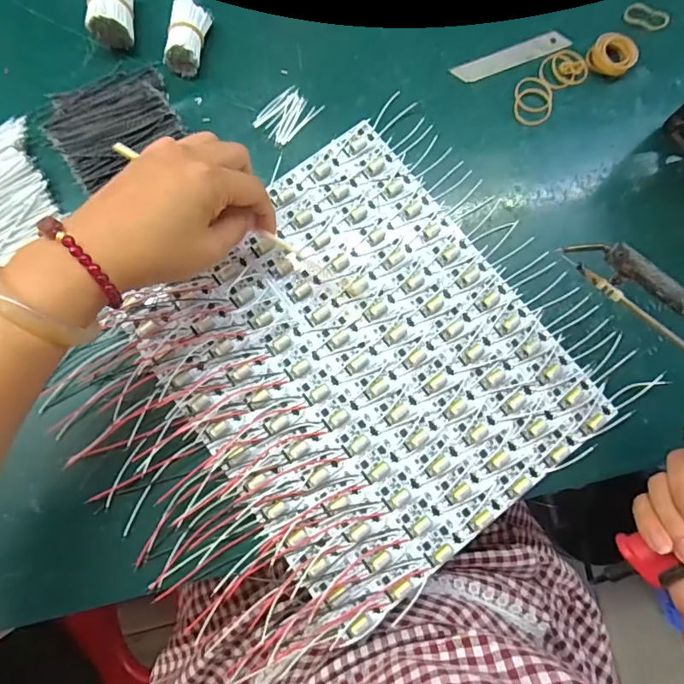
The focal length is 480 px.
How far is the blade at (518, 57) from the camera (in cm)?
39.4
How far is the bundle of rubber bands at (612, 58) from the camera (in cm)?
39.0
